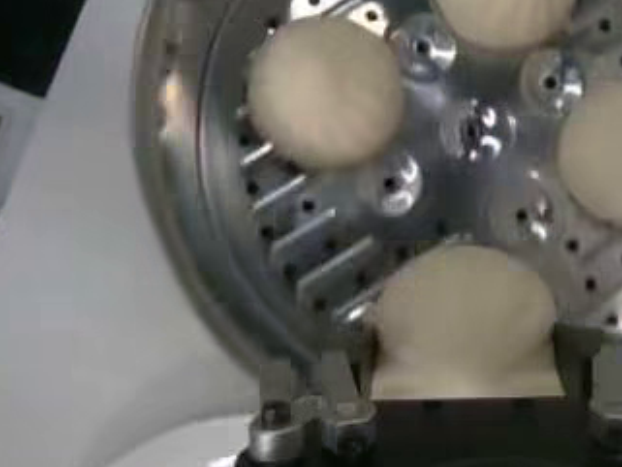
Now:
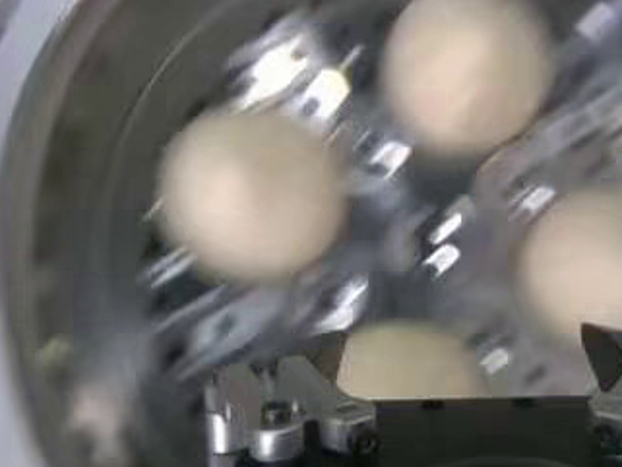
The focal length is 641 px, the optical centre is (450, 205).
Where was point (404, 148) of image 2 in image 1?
[453, 49]
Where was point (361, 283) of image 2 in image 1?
[420, 169]
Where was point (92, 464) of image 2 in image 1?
[215, 303]
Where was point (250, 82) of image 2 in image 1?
out of view
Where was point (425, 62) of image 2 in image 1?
out of view
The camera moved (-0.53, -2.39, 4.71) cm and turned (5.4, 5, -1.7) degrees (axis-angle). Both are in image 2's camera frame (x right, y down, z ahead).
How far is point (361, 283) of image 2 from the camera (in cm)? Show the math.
In image 1: (420, 169)
Lens distortion: small
Without the rotation = (420, 169) rotated by (-5.4, -5, 1.7) degrees = (364, 228)
Disparity in y = 228 - 283 = -55 px
Pixels from centre = 228 - 205 = 23 px
Depth = (focal length * move down - pixels from centre * move ahead) / disparity = (641 * (-2.39) - 23 * 4.71) / (-55) = (-1531.99 - 108.33) / (-55) = -1640.32 / (-55) = 29.8 cm
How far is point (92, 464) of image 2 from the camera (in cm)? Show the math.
In image 1: (215, 303)
Lens distortion: small
Without the rotation = (215, 303) rotated by (-5.4, -5, 1.7) degrees = (140, 363)
Disparity in y = 363 - 464 = -101 px
Pixels from centre = 363 - 205 = 158 px
Depth = (focal length * move down - pixels from centre * move ahead) / disparity = (641 * (-2.39) - 158 * 4.71) / (-101) = (-1531.99 - 744.18) / (-101) = -2276.17 / (-101) = 22.5 cm
